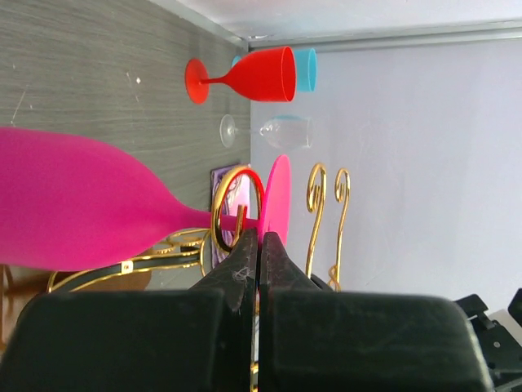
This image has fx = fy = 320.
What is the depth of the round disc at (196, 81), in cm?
53.1
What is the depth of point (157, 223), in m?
0.134
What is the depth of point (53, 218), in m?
0.117
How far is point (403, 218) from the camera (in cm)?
77.7
